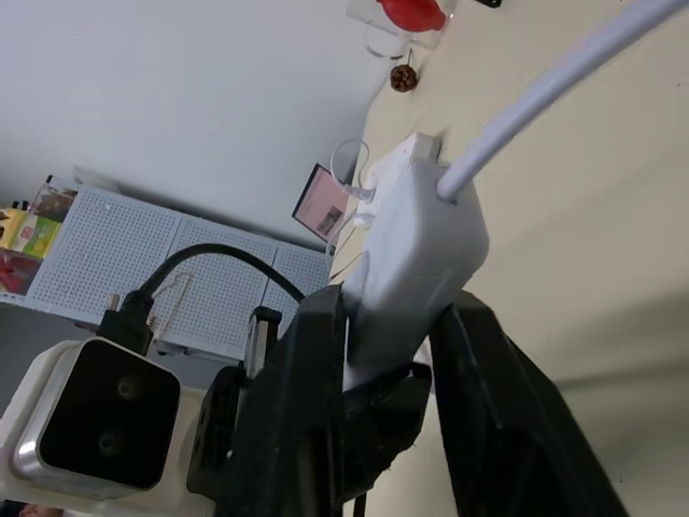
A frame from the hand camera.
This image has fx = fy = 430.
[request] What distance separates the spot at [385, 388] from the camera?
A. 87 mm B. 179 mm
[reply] A
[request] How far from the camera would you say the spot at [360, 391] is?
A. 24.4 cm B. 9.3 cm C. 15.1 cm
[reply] B
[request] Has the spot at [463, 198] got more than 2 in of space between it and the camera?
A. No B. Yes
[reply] B
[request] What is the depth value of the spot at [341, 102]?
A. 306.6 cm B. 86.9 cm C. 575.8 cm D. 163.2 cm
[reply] B
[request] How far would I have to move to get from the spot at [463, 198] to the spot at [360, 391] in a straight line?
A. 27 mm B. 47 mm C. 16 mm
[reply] B
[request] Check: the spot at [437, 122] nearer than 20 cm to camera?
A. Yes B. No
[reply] B
